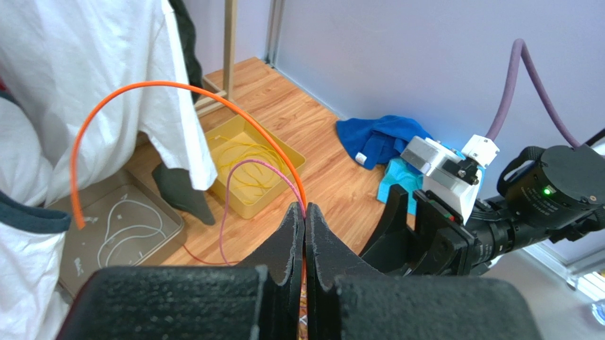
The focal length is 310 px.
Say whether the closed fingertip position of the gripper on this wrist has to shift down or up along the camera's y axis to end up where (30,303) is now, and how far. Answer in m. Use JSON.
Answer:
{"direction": "down", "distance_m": 0.134}

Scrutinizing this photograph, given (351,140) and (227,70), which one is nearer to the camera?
(227,70)

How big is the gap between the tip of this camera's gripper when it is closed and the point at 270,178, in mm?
556

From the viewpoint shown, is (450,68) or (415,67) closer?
(450,68)

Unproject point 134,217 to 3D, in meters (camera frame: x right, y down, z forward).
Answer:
(-0.324, 0.084, 0.574)

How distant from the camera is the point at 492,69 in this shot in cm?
62.9

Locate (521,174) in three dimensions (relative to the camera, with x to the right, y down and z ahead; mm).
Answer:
(190, 2, 270)

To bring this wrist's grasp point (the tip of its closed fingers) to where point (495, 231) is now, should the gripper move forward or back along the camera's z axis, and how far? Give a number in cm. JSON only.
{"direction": "forward", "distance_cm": 13.1}

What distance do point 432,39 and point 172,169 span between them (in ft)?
1.986

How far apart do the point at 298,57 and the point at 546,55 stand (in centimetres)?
64.1

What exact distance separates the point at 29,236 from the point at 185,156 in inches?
7.54

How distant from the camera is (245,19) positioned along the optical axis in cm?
87.0

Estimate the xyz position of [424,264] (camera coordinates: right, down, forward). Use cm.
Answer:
(10.2, 7.9, 26.6)

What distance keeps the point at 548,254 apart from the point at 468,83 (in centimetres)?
45.7

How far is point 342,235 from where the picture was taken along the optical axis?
2.137 feet

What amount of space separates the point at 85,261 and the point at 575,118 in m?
0.920

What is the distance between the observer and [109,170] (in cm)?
47.5

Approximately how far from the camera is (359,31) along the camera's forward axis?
2.581ft

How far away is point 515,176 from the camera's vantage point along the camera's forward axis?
279 millimetres

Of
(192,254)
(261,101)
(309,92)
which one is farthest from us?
(309,92)

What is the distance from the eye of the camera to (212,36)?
0.823 metres

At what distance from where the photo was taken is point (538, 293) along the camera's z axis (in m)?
0.661

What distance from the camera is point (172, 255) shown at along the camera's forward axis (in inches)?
21.63

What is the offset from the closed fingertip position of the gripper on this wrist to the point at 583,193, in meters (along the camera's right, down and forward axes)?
(0.208, -0.004, 0.078)

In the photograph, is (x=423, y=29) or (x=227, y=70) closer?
(x=423, y=29)

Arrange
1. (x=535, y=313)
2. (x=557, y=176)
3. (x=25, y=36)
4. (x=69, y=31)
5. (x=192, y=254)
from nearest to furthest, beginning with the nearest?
(x=557, y=176), (x=69, y=31), (x=25, y=36), (x=192, y=254), (x=535, y=313)

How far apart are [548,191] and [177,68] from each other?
1.176 ft
